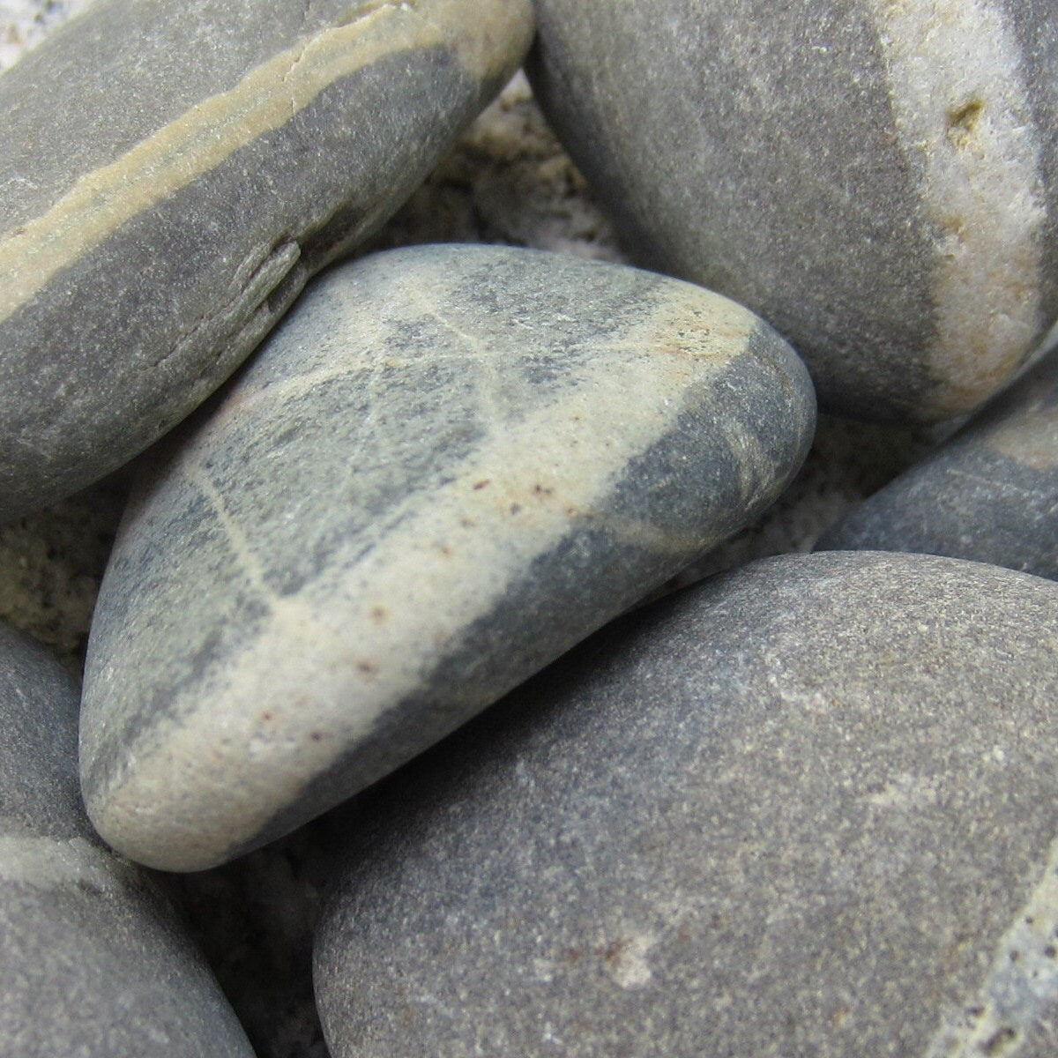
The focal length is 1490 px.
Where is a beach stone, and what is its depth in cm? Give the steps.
Position in the image: (409, 527)
Opposite edges: (81, 765), (732, 305)
Apparent size = sqrt((732 - 81)^2 + (765 - 305)^2) = 797 px
Real size ≈ 6.5 cm
Distance from the camera = focal length * real size / apparent size = 1490 * 6.5 / 797 = 12.2 cm
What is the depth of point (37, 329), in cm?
12.7
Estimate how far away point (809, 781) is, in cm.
11.9
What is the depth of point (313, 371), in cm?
13.5
